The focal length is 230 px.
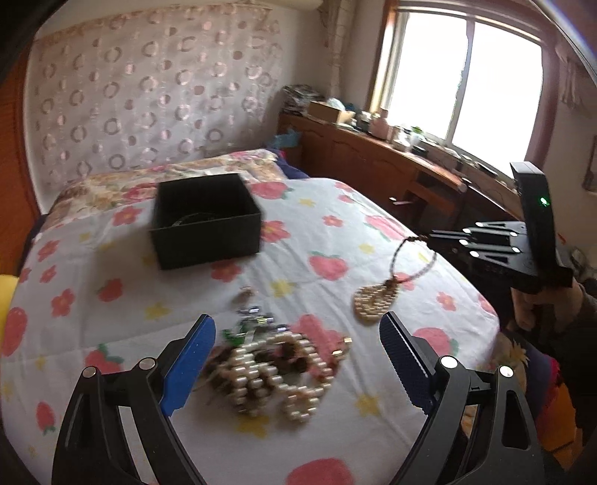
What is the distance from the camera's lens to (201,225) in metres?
0.217

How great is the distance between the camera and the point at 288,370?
0.544ft

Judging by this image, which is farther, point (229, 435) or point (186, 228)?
point (186, 228)

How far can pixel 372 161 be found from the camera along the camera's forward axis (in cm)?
137.8

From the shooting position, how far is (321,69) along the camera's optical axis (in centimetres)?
173.3

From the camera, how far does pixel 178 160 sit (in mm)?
1736

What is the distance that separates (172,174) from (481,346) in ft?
4.436

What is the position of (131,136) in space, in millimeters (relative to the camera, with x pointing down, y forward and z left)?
(-959, 1327, 1363)

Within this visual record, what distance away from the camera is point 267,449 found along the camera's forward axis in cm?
11.8

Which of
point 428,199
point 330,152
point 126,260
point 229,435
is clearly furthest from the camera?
point 330,152

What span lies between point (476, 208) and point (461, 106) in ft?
3.895

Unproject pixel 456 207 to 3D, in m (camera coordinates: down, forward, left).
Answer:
(-0.160, 0.645, -0.546)

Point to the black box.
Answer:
(204, 218)

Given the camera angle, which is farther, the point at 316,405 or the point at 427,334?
the point at 427,334

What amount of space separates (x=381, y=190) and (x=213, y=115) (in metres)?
1.541

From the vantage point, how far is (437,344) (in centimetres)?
20.7

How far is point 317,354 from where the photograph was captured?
170mm

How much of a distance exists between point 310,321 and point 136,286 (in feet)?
0.629
